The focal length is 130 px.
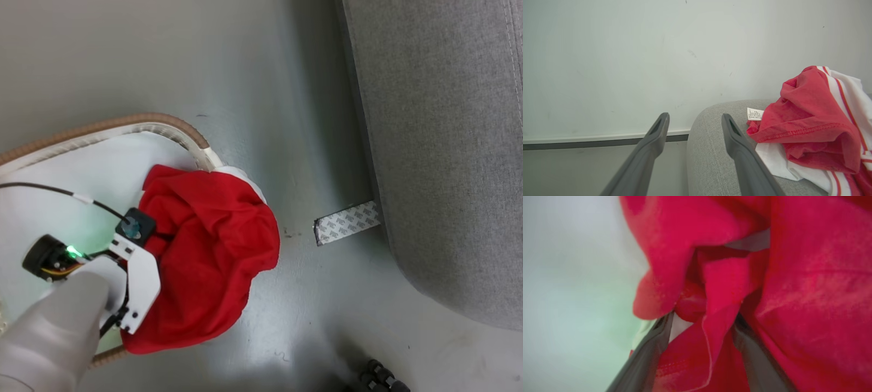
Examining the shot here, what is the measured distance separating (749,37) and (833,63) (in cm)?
45.5

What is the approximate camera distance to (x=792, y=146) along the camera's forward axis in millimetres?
167

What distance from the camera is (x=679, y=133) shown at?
67.7 cm

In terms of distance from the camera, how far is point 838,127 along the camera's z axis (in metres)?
0.115

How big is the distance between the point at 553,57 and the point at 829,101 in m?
0.741

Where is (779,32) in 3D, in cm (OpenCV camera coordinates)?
(31.9, -29.1, 50.1)

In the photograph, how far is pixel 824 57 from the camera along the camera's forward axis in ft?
1.864

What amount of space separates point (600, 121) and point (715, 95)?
538 millimetres

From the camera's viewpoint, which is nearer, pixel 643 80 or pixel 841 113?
pixel 841 113

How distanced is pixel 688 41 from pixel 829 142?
0.477 meters

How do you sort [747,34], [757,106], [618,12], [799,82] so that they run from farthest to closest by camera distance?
[747,34]
[618,12]
[757,106]
[799,82]

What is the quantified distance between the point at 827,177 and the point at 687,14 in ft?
1.717

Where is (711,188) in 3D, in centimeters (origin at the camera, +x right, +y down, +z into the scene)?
(2.2, 11.8, 19.3)

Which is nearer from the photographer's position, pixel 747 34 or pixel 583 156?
pixel 747 34

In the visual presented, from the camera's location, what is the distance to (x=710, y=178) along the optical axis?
205mm

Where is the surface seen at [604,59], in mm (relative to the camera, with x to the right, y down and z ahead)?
(-333, -178, 473)

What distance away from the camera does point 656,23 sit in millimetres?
441

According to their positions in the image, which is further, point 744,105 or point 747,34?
point 747,34

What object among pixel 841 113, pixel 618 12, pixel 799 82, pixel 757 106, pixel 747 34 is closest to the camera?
pixel 841 113

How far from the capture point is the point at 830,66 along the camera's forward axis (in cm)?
59.1

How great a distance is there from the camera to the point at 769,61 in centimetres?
55.6

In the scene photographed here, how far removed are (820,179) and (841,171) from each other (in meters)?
0.023

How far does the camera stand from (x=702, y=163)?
0.238 metres
